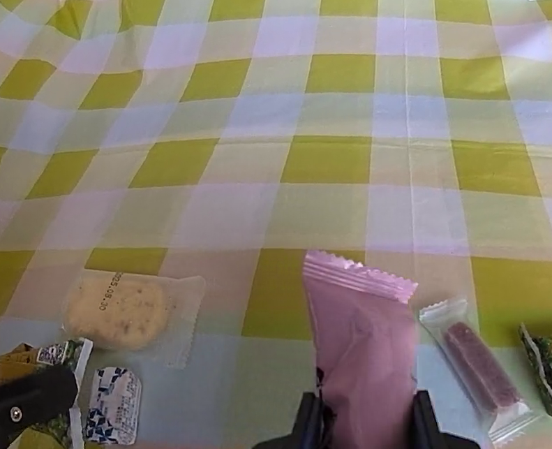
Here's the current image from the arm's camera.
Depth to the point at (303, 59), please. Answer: approximately 0.372 m
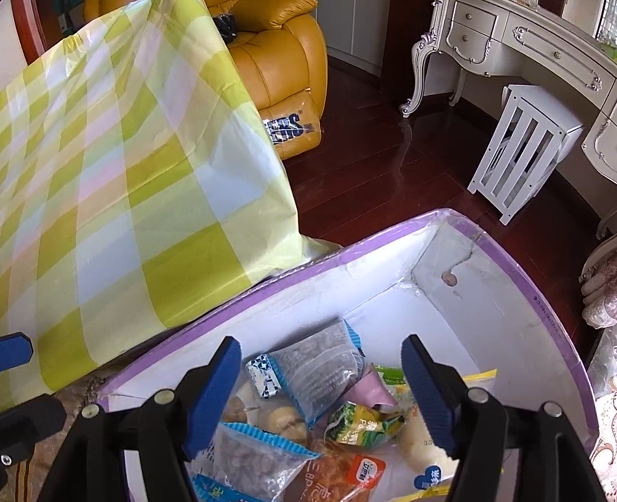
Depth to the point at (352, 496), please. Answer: approximately 0.142 m
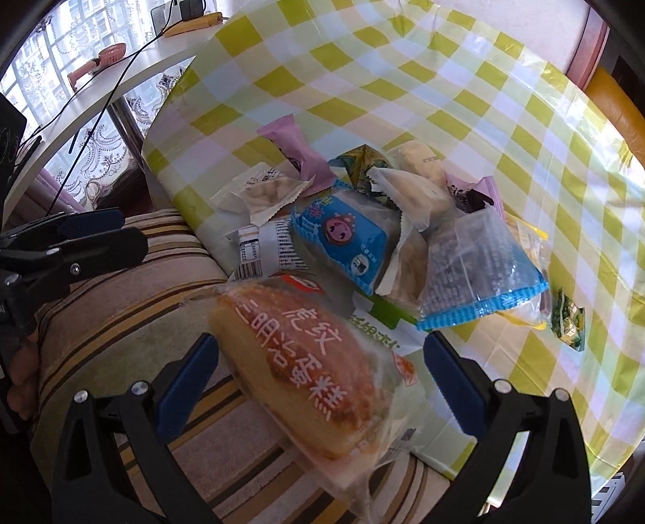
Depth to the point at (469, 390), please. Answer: approximately 0.065 m
